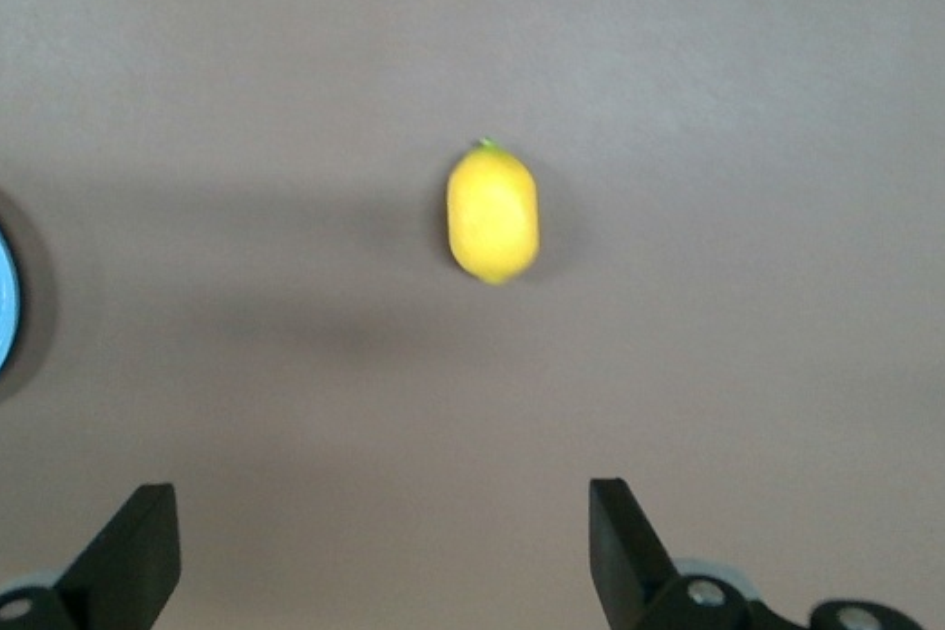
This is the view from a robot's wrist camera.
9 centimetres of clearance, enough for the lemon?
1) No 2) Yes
2
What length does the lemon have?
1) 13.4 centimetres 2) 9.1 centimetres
2
